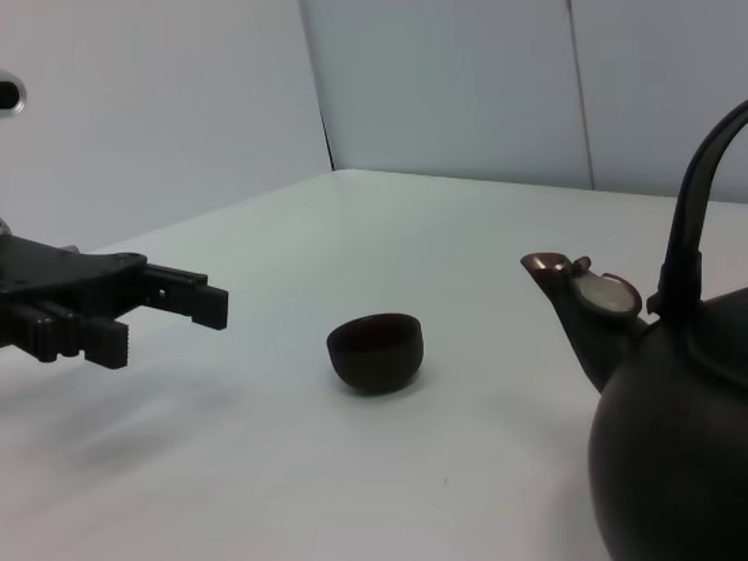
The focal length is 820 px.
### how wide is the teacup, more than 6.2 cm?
no

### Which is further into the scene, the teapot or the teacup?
teacup

